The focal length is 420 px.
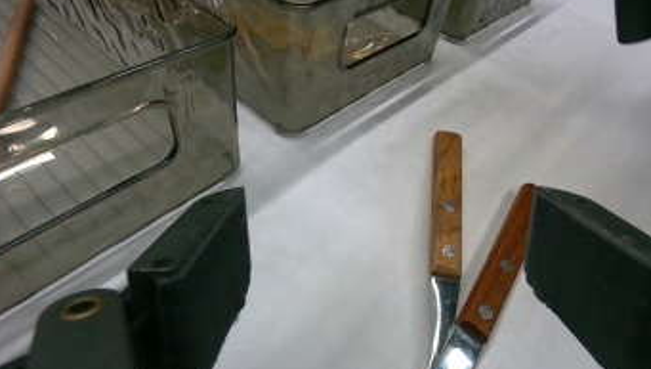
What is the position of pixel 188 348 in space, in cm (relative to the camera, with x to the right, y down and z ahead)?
(-2.2, 2.7, 6.9)

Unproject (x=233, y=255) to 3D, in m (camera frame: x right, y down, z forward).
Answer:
(-0.019, 0.015, 0.088)

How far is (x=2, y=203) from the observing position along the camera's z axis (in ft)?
0.612

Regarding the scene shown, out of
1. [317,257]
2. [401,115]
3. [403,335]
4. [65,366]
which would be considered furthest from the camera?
[401,115]

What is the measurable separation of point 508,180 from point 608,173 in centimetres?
7.1

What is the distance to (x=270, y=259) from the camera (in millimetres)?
183

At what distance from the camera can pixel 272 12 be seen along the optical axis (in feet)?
0.614

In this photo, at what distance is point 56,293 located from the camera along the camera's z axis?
163 mm

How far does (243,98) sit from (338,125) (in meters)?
0.058

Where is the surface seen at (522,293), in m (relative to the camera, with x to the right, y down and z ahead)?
(0.089, 0.049, 0.181)

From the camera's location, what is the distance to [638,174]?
0.245 meters

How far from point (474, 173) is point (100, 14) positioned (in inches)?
9.16

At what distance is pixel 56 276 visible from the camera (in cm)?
16.4

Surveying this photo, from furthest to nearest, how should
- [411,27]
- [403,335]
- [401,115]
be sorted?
[411,27]
[401,115]
[403,335]

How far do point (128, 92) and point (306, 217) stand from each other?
0.307 feet

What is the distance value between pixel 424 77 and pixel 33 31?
25.8cm

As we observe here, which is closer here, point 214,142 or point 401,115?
point 214,142

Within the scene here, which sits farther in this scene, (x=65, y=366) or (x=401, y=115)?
(x=401, y=115)

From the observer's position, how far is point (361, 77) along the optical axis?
24.8 cm

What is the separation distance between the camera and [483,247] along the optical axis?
0.197 m

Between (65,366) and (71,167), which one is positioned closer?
(65,366)

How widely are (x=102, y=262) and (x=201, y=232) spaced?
119 millimetres

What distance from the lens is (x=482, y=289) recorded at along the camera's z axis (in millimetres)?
169
